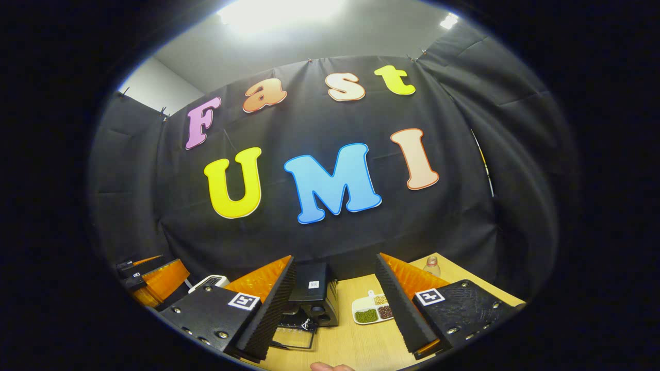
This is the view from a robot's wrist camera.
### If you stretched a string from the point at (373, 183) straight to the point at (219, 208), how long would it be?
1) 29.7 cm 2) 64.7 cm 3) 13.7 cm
2) 64.7 cm

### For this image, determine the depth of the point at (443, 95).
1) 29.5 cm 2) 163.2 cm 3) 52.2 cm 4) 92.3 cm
3) 52.2 cm

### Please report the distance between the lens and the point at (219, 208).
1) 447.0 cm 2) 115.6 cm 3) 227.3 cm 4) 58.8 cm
4) 58.8 cm

